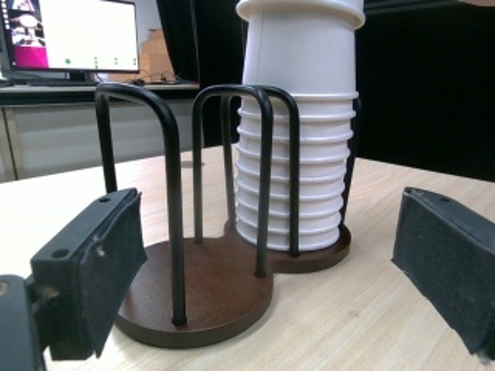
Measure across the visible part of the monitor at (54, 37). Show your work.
Physical size ~ 59.7 cm
Edges: (5, 37), (136, 37)
Size in pixels = 136 - 5 = 131 px
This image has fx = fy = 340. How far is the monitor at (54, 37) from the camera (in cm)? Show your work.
Distance from the camera = focal length * physical size / size in pixels = 340 * 59.7 / 131 = 154.9 cm
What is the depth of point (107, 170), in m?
0.192
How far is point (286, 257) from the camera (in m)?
0.244
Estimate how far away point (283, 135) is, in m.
0.224
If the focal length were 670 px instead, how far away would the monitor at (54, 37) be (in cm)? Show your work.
Distance from the camera = focal length * physical size / size in pixels = 670 * 59.7 / 131 = 305.3 cm
